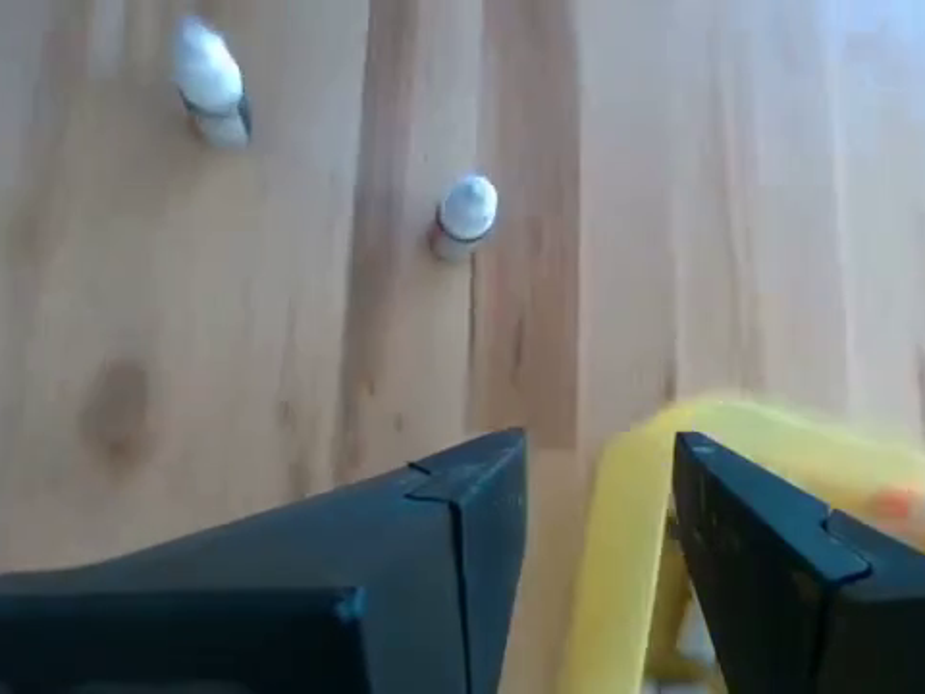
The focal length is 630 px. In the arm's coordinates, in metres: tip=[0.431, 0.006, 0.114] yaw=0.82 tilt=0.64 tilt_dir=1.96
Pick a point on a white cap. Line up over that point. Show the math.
White cap: pixel (205, 66)
Where the gripper would land: (476, 470)
Gap right in the picture ≈ -0.092 m
Gap up in the picture ≈ 0.111 m
Picture right, in the arm's axes = (cos(yaw), sin(yaw)) = (cos(0.82), sin(0.82)) = (0.682, 0.731)
Picture up, in the arm's axes = (-sin(yaw), cos(yaw)) = (-0.731, 0.682)
Move = gap right × picture right + gap up × picture up = -0.092 × (0.682, 0.731) + 0.111 × (-0.731, 0.682) = (-0.144, 0.008) m
Goal = tip + move = (0.431, 0.006) + (-0.144, 0.008) = (0.287, 0.014) m
Distance to move = √((-0.144)² + 0.008²) = 0.144 m
Lined up before moving (within 0.02 m)? 0.144 ≥ 0.02, so no
